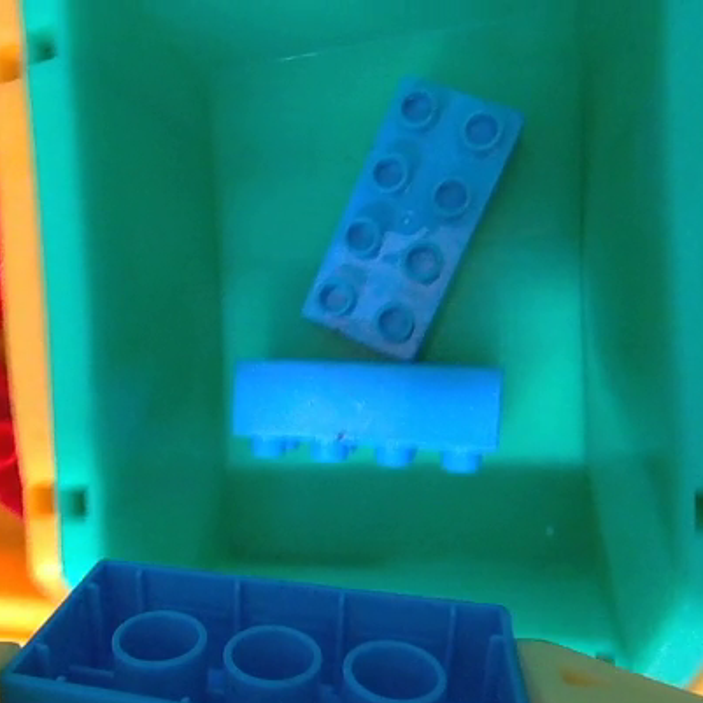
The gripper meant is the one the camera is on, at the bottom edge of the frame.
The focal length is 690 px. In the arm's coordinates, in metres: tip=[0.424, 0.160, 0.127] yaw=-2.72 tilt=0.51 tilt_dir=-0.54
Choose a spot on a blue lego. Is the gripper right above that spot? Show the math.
Blue lego: pixel (269, 702)
Going straight down, the gripper lands at: (263, 682)
Offset right in the picture: about 0.005 m
Offset up in the picture: about 0.004 m
Picture right, in the arm's axes = (cos(yaw), sin(yaw)) = (cos(-2.72), sin(-2.72)) = (-0.912, -0.409)
Picture up, in the arm's axes = (-sin(yaw), cos(yaw)) = (0.409, -0.912)
Move = offset right * picture right + offset up * picture up = 0.005 * (-0.912, -0.409) + 0.004 * (0.409, -0.912) = (-0.003, -0.006) m
Goal = tip + move = (0.424, 0.160) + (-0.003, -0.006) = (0.421, 0.154) m
Distance to move = sqrt((-0.003)^2 + (-0.006)^2) = 0.007 m
Lined up (within 0.02 m)? 0.007 < 0.02, so yes
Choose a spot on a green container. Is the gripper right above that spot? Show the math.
Green container: pixel (128, 351)
Going straight down, the gripper lands at: (263, 682)
Offset right in the picture: about -0.044 m
Offset up in the picture: about 0.048 m
Picture right, in the arm's axes = (cos(yaw), sin(yaw)) = (cos(-2.72), sin(-2.72)) = (-0.912, -0.409)
Picture up, in the arm's axes = (-sin(yaw), cos(yaw)) = (0.409, -0.912)
Move = offset right * picture right + offset up * picture up = -0.044 * (-0.912, -0.409) + 0.048 * (0.409, -0.912) = (0.060, -0.026) m
Goal = tip + move = (0.424, 0.160) + (0.060, -0.026) = (0.484, 0.134) m
Distance to move = sqrt(0.060^2 + (-0.026)^2) = 0.065 m
Lined up (within 0.02 m)? 0.065 >= 0.02, so no
